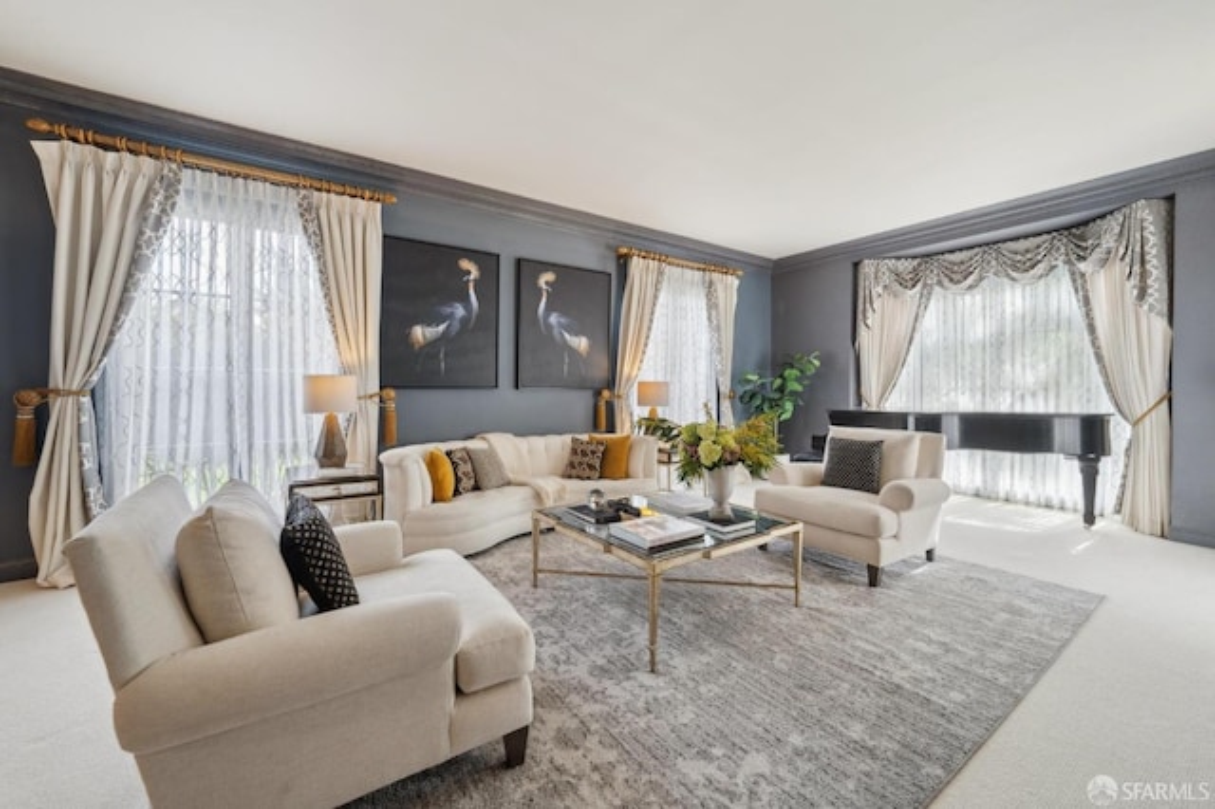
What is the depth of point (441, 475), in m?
3.738
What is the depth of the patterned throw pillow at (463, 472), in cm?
397.1
